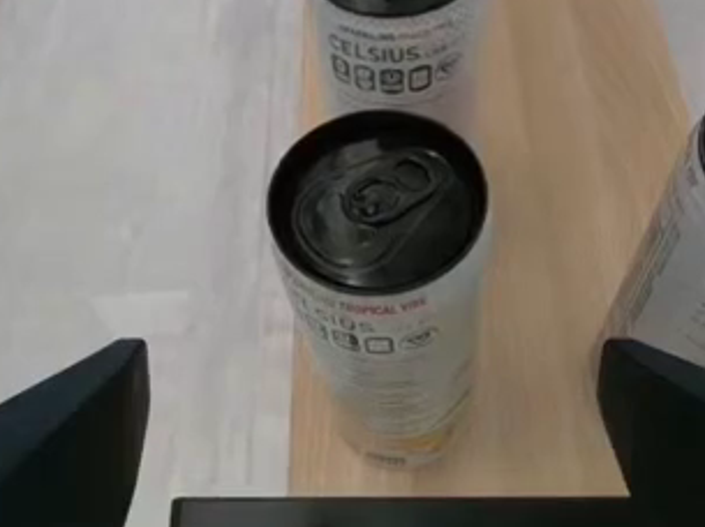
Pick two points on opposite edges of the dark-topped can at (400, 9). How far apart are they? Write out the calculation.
True size ≈ 4.9 cm
Endpoints: (318, 2), (476, 17)
Size in the image = √((476 - 318)² + (17 - 2)²) = 159 px
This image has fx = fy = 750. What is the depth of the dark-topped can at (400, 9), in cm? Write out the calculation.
Distance from the camera = focal length · true size / size in the image = 750 · 4.9 / 159 = 23.1 cm
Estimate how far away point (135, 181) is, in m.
0.446
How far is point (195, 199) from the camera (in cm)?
43.1
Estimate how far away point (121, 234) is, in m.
0.426
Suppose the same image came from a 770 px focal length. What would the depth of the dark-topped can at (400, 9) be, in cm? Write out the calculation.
Distance from the camera = focal length · true size / size in the image = 770 · 4.9 / 159 = 23.7 cm
